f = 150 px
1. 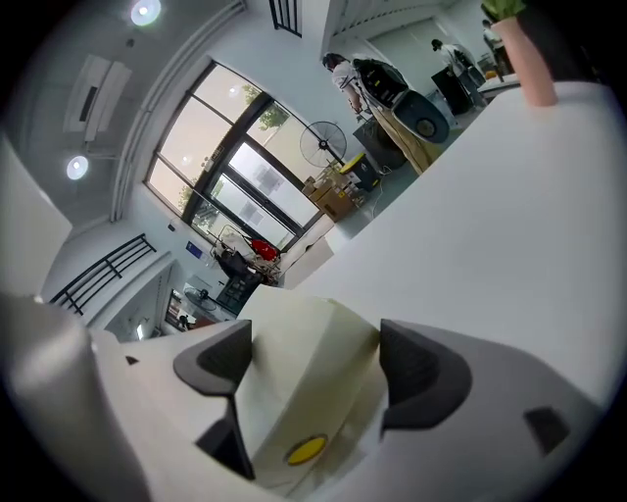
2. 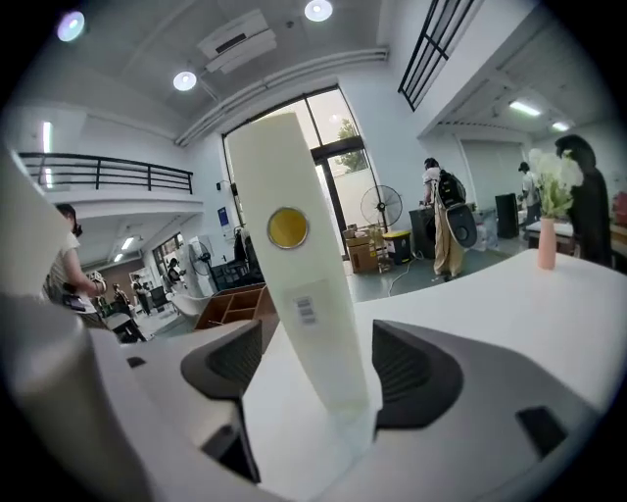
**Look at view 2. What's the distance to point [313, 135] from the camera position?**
2.96 m

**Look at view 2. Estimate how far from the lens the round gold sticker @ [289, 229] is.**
0.10 m

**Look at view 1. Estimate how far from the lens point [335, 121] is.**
2.13 m

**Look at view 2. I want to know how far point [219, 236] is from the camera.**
3.50 m

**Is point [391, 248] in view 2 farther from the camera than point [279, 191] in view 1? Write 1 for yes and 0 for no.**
0

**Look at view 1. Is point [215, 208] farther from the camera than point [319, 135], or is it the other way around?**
point [215, 208]

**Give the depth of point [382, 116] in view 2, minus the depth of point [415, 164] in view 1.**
1.32 m

